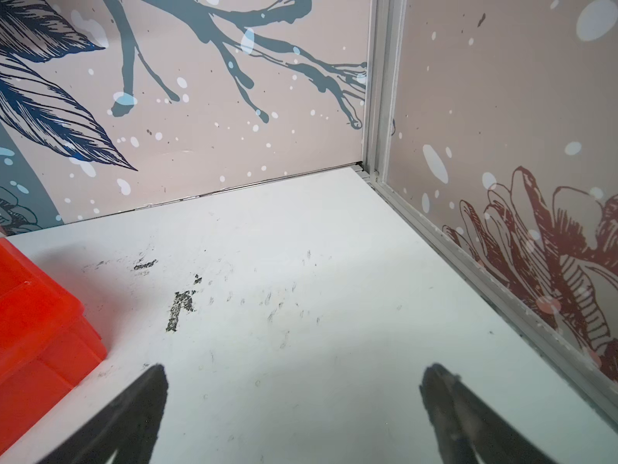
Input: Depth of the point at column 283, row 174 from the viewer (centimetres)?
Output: 50.1 centimetres.
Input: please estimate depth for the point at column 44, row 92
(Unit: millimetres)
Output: 343 millimetres.
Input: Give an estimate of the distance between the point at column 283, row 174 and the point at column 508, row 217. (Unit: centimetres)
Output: 34.9 centimetres.
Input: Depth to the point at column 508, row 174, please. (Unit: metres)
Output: 0.282 metres.
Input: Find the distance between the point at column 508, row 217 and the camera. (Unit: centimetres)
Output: 29.2 centimetres.
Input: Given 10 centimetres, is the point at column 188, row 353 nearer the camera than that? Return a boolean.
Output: False
